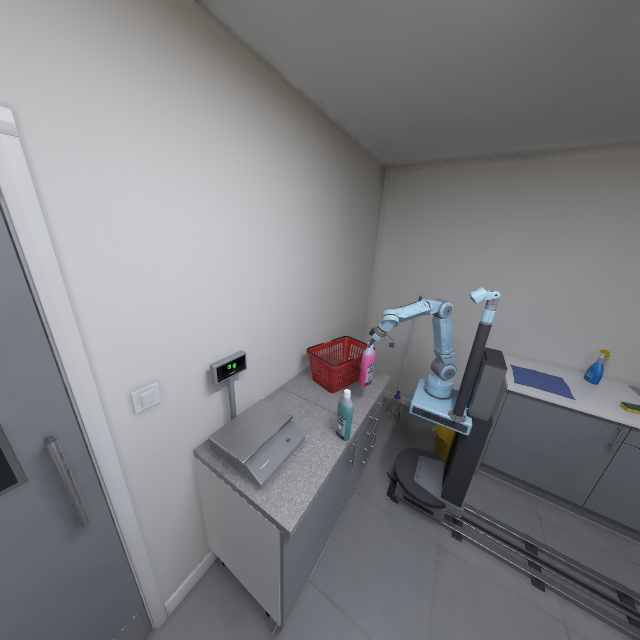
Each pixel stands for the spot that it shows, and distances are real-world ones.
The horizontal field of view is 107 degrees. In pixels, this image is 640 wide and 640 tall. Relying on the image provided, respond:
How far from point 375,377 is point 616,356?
1.841 meters

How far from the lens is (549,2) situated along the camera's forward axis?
2.202 feet

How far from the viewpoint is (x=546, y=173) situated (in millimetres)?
1732

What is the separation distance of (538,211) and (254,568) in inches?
113.24

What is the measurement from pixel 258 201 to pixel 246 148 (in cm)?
20.1

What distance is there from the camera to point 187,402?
1.014m

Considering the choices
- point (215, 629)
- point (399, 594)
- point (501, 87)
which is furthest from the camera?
point (399, 594)

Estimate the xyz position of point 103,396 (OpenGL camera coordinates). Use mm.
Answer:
(-695, -246, -753)

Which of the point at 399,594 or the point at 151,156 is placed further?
the point at 399,594

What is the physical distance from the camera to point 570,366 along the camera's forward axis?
1.933m

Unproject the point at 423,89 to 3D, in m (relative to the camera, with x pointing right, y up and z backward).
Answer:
(0.478, 1.064, -1.082)

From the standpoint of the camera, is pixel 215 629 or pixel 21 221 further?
pixel 215 629

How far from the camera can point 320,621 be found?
1.187 meters

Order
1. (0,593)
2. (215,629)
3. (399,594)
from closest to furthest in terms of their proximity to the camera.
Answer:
(0,593), (215,629), (399,594)

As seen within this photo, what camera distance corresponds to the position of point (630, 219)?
1581 mm

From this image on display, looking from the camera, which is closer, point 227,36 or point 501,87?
point 227,36

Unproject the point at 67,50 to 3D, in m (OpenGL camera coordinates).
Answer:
(-0.587, 0.626, -0.545)

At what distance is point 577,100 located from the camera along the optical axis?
1.097 meters

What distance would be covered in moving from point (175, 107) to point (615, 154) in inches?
101.24

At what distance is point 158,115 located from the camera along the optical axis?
71.3 centimetres

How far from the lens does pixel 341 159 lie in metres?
1.602

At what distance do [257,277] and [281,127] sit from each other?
0.715m

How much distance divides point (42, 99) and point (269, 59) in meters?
0.818
